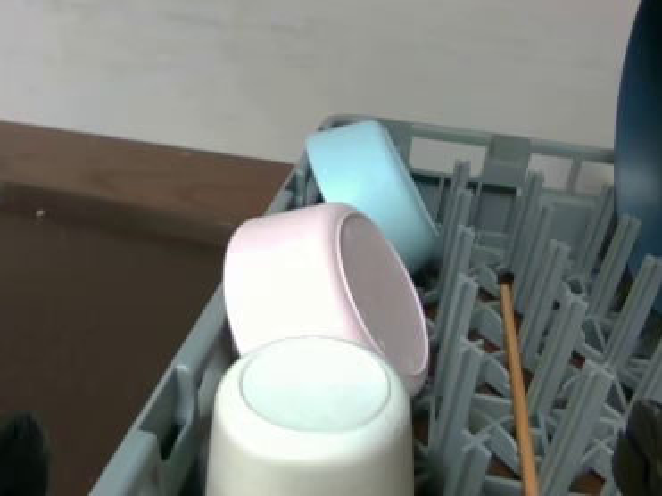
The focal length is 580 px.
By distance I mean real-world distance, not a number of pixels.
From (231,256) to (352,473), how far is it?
129 mm

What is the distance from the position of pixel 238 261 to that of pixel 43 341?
180 millimetres

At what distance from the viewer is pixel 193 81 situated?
60.6 cm

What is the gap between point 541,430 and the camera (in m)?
0.311

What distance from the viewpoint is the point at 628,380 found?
1.169 feet

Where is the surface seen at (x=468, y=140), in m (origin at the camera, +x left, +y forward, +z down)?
(-0.110, 0.467, -0.087)

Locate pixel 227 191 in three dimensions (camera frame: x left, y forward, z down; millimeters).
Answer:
(100, 558, -54)

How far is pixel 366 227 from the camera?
289 mm

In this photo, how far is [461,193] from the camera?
48.0 centimetres

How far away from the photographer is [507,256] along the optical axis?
0.468 metres

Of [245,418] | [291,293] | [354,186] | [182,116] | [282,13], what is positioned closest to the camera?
[245,418]

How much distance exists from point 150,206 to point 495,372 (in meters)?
0.319

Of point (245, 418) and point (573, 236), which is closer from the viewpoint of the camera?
point (245, 418)

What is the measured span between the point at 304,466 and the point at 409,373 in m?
0.119

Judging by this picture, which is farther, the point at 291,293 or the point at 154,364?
the point at 154,364

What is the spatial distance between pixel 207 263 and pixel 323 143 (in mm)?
150

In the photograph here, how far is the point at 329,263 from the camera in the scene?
0.802 ft

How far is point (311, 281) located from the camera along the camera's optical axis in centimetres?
23.9

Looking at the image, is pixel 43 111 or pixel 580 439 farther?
pixel 43 111

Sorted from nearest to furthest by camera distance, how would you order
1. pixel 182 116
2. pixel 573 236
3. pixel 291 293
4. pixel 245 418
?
pixel 245 418 < pixel 291 293 < pixel 573 236 < pixel 182 116

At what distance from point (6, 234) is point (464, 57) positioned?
43.1 cm

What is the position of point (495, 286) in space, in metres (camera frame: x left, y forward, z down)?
(-0.123, 0.435, 0.029)

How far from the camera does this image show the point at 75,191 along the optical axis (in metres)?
0.508
